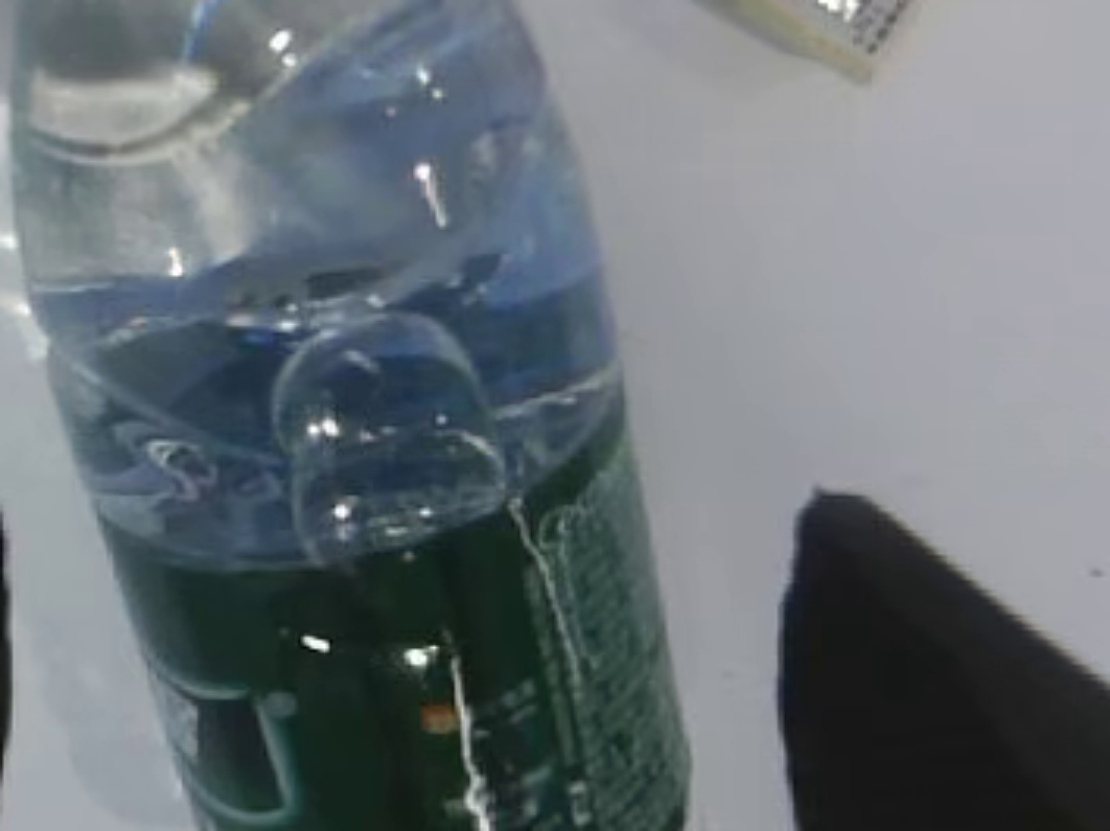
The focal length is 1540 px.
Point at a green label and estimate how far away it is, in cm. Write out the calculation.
Location: (428, 738)
Opposite edges: (185, 777), (668, 666)
Size in the image = √((668 − 185)² + (777 − 666)²) = 496 px
True size ≈ 5.4 cm
Distance = focal length × true size ÷ size in the image = 1540 × 5.4 ÷ 496 = 16.8 cm
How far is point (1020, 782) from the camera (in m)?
0.082
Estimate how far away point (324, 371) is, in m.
0.141
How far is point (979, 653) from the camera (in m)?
0.093
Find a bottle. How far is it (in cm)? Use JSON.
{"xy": [311, 252], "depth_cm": 13.9}
